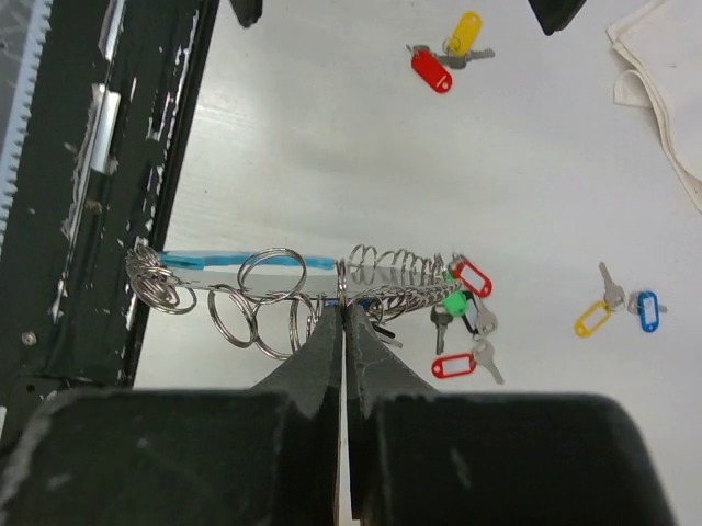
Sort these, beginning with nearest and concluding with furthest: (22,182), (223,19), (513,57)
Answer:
1. (22,182)
2. (223,19)
3. (513,57)

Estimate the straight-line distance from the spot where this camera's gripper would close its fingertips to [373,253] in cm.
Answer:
27.4

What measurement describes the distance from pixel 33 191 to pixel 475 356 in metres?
0.44

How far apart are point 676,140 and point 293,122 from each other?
16.52 inches

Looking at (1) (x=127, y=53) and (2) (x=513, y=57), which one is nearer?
(1) (x=127, y=53)

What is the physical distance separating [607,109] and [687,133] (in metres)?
0.10

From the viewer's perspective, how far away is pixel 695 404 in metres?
0.50

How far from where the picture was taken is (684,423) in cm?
50.2

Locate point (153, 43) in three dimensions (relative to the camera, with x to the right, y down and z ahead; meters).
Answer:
(-0.175, -0.195, 0.374)

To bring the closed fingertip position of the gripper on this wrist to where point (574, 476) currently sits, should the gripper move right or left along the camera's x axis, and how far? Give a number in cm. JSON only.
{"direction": "right", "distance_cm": 1.8}

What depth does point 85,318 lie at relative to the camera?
37.4 centimetres

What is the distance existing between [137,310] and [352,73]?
299mm

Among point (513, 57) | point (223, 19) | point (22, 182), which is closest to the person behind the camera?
point (22, 182)

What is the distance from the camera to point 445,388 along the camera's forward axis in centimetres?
44.3

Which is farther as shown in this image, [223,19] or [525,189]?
[525,189]

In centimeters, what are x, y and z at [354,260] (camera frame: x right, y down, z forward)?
(0.4, -0.4, 41.8)

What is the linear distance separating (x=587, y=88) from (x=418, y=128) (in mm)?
198

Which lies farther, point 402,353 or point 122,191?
point 402,353

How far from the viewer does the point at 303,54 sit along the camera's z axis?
0.40 meters

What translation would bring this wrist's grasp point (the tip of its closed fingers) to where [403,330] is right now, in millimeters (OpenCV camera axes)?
(55, 50, 283)

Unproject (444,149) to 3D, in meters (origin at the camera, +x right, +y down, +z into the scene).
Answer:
(0.095, -0.116, 0.431)

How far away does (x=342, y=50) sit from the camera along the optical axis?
0.41 metres

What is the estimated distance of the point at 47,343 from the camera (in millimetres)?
367

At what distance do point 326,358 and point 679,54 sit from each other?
1.877ft

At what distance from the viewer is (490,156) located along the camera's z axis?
1.447 ft

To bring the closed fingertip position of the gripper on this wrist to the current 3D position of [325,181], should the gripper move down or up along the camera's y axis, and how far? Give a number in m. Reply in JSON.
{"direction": "up", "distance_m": 0.096}

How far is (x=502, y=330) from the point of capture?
0.45 m
